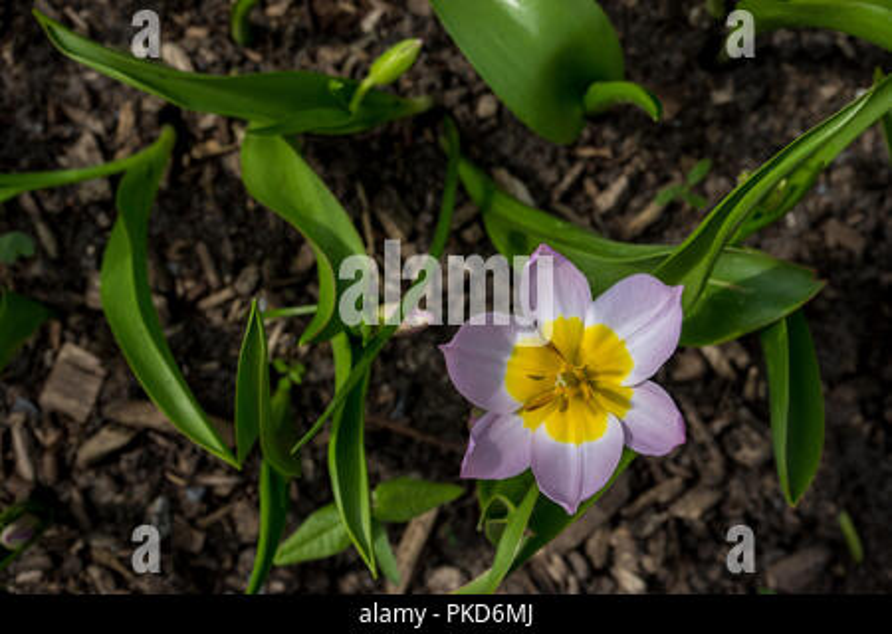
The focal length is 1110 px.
The flower petal at (641, 321): how wide in cm?
=> 2.4 cm
How wide does the flower at (569, 379) measure in cm?
=> 6.9 cm
Camera-to-broad green leaf at (240, 90) range in cm?
=> 31.9 cm
Along the viewing direction, how far away is the flower at (569, 379) in cm?
=> 29.5 cm
